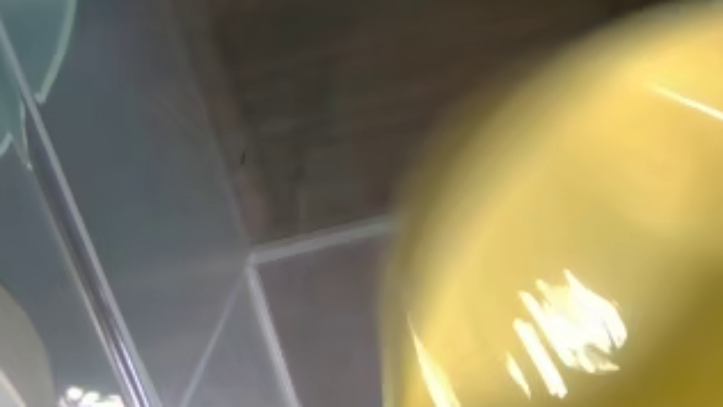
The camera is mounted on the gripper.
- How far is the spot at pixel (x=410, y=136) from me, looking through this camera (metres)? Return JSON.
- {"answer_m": 0.215}
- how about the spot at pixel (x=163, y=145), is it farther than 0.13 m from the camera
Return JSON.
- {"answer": true}
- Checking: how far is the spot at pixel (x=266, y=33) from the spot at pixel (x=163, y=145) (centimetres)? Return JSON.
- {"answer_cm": 4.2}
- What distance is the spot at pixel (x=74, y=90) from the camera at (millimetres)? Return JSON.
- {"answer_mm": 205}
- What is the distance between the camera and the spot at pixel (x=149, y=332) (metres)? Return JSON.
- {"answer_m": 0.230}
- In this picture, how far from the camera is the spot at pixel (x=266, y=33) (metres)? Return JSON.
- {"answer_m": 0.203}
